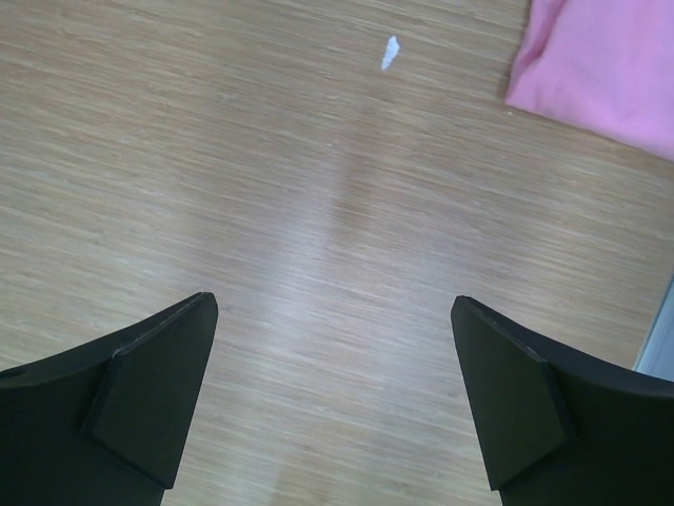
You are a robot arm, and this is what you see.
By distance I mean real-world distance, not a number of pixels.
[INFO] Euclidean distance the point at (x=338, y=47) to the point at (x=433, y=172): 137 millimeters
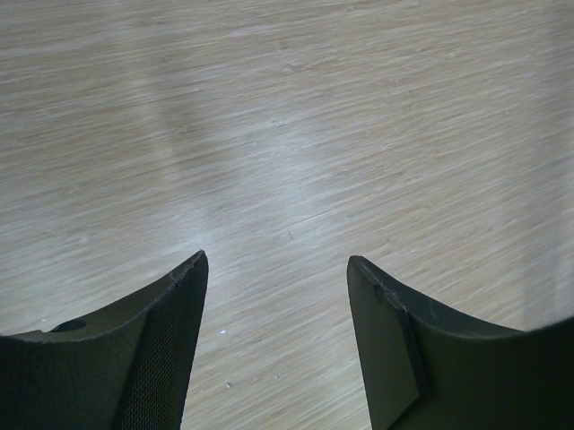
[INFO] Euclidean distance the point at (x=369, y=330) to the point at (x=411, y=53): 264 millimeters
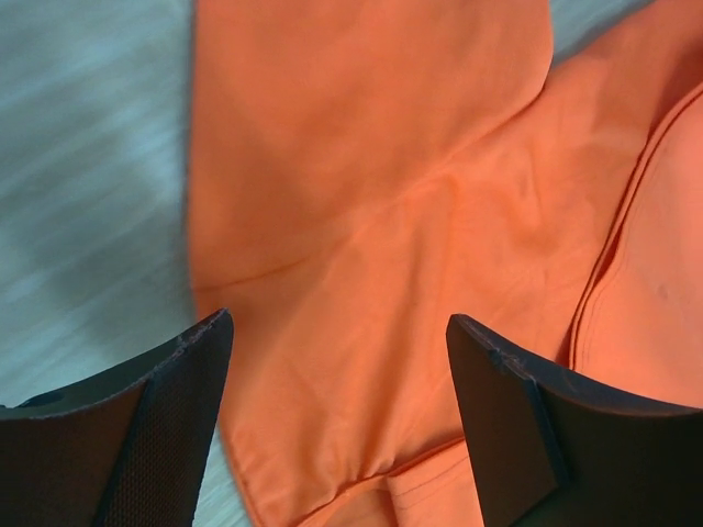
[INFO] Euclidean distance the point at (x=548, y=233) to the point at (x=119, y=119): 220 millimeters
